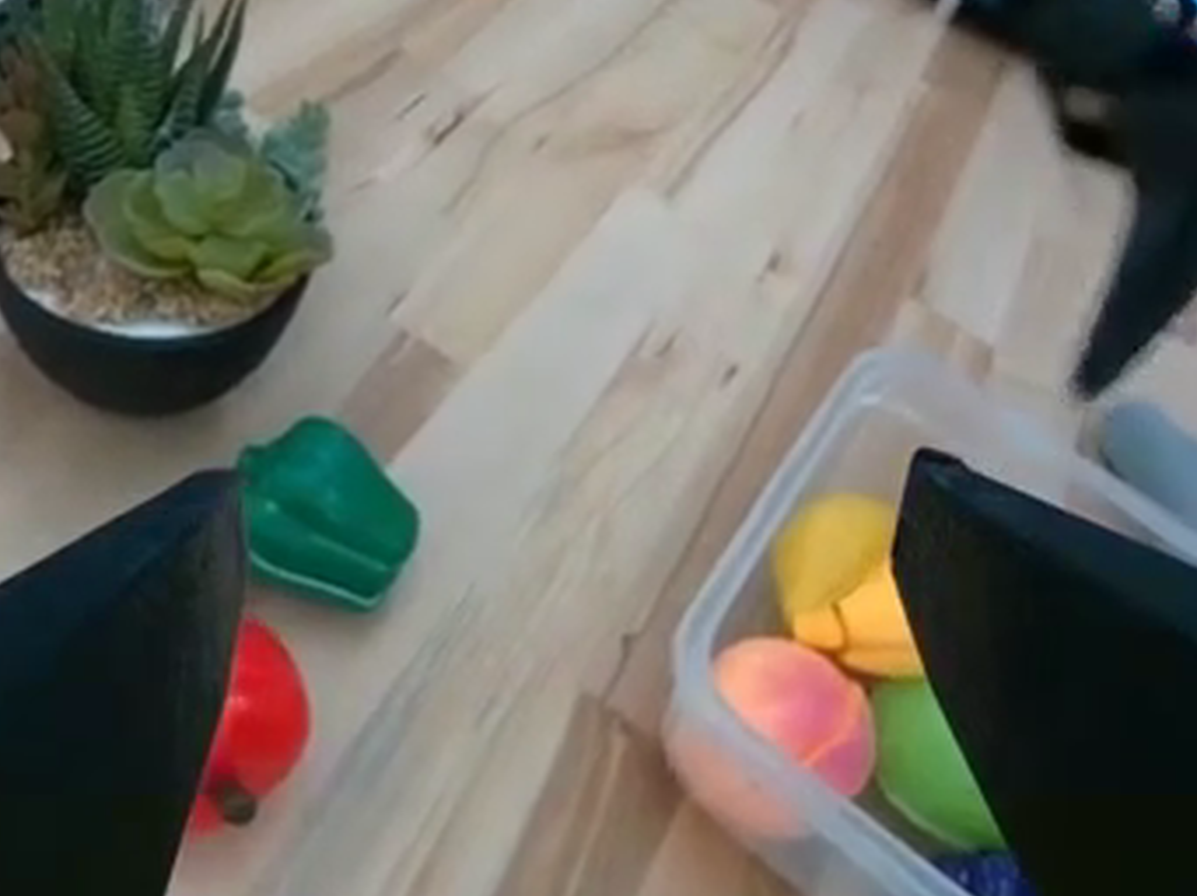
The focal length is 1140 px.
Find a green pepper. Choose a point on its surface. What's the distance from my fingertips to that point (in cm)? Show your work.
Where the fingertips would meet: pixel (564, 515), depth ~ 11.0 cm
Green pepper: pixel (327, 509), depth ~ 32.1 cm
Ahead = object depth - fingertip depth = 32.1 - 11.0 = 21.1 cm
Right of the fingertips ~ -4.7 cm
Down from the fingertips ~ 3.5 cm
Total distance = sqrt(ahead**2 + right**2 + down**2) = sqrt(21.1**2 + (-4.7)**2 + 3.5**2) = 21.9 cm
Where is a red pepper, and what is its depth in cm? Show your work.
Location: (257, 747)
Opposite edges: (236, 825), (283, 645)
Size in the image = sqrt((283 - 236)**2 + (825 - 645)**2) = 186 px
Actual size ~ 4.3 cm
Distance = focal length * actual size / size in the image = 1140 * 4.3 / 186 = 26.4 cm
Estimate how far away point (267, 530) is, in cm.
32.0
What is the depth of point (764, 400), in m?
0.447
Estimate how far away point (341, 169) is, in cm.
47.6
